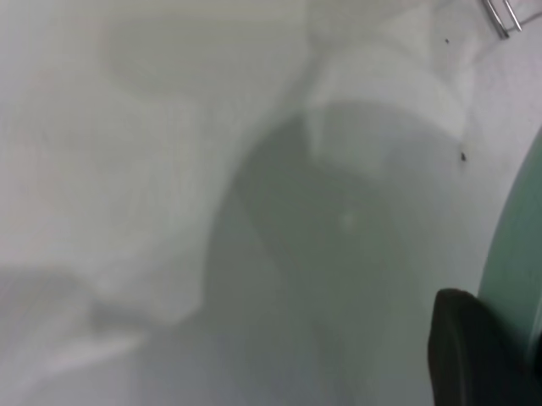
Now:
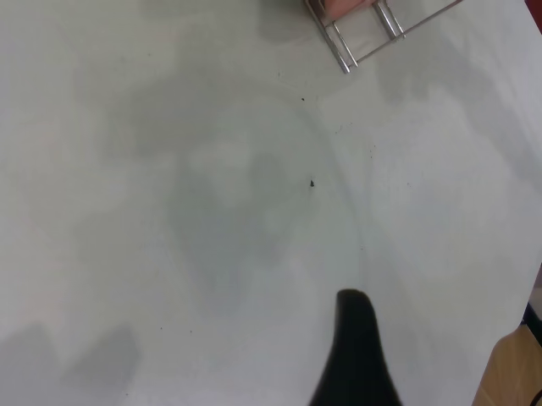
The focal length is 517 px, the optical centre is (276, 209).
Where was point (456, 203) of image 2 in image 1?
out of view
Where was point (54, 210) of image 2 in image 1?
[132, 209]
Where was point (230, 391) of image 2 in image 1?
out of view
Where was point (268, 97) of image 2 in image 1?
[399, 43]
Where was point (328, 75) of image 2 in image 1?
[469, 14]
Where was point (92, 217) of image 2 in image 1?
[184, 218]
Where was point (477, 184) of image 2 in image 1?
out of view
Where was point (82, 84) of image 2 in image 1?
[163, 24]
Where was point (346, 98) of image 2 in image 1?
[492, 44]
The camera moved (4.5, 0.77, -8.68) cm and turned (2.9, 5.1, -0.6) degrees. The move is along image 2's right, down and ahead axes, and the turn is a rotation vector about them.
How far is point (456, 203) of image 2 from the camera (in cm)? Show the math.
Same point in image 1: out of view, so can't triangulate
Depth by eye ~ 48.7 cm
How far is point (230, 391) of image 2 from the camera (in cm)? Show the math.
Same point in image 1: out of view, so can't triangulate
Depth by eye ~ 29.7 cm
